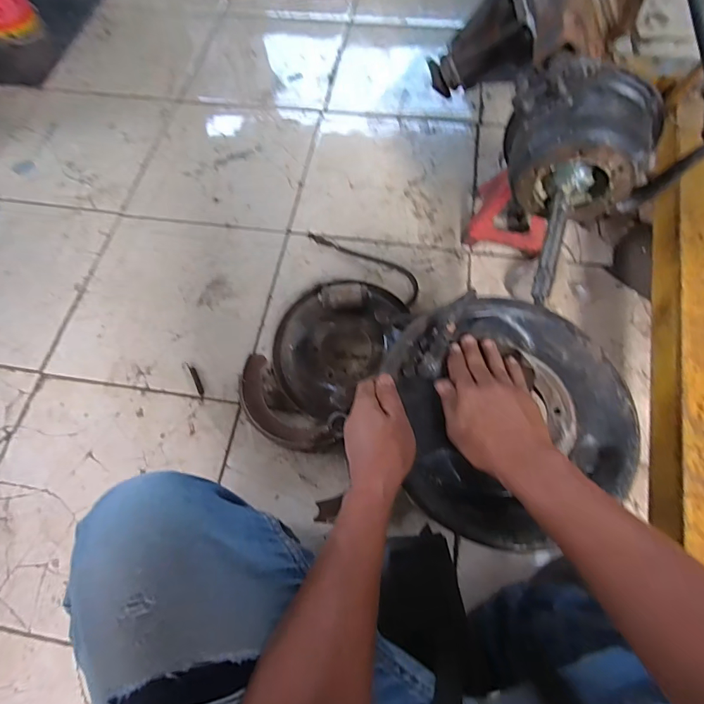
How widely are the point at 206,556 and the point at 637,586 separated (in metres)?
0.297

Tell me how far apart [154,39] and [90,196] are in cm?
60.5

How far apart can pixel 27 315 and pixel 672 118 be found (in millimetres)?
1341

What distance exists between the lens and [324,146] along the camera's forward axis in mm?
1040

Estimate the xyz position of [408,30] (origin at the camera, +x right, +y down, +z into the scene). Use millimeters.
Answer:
(161, -924, 1203)

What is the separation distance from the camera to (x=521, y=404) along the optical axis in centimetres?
39.6

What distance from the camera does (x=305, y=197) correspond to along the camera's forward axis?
981 millimetres

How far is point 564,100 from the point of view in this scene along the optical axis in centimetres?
51.0

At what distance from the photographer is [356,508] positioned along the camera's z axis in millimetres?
356

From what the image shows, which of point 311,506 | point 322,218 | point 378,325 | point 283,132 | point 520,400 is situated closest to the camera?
point 520,400

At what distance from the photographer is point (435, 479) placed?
0.436m

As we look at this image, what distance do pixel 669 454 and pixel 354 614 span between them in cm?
51.8

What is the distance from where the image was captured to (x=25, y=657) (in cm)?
62.8

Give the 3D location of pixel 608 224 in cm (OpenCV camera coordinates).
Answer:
(56.4, -28.0, 91.8)

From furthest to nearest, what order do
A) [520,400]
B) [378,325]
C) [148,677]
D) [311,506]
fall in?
[378,325], [311,506], [520,400], [148,677]

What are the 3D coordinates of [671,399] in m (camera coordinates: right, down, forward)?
(0.461, 0.069, 0.604)

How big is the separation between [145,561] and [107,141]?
3.725 ft

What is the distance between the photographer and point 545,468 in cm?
35.6

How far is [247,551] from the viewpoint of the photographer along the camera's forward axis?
322mm

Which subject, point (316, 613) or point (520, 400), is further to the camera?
point (520, 400)

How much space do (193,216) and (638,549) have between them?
3.251 ft

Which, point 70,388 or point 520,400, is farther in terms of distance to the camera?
point 70,388

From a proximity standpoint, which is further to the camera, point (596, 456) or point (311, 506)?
point (311, 506)
